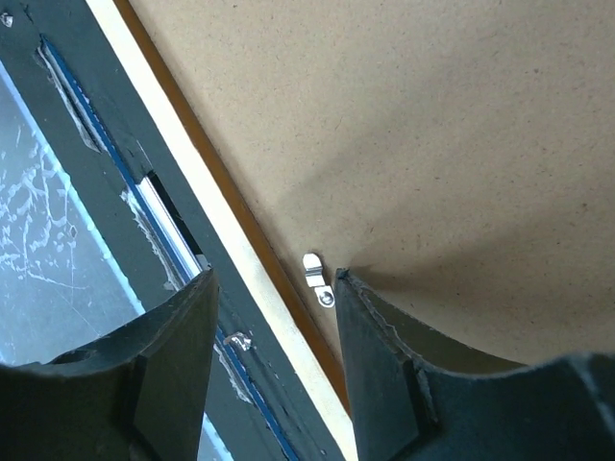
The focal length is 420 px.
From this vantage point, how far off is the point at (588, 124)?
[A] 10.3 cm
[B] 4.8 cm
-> [A] 10.3 cm
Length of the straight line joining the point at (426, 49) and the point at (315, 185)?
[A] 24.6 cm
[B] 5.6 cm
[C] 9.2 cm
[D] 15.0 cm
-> [B] 5.6 cm
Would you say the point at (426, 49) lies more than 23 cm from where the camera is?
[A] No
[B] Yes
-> [A] No
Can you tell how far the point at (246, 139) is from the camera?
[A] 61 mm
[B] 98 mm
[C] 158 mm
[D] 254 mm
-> [C] 158 mm
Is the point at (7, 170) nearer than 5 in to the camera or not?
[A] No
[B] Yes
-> [A] No
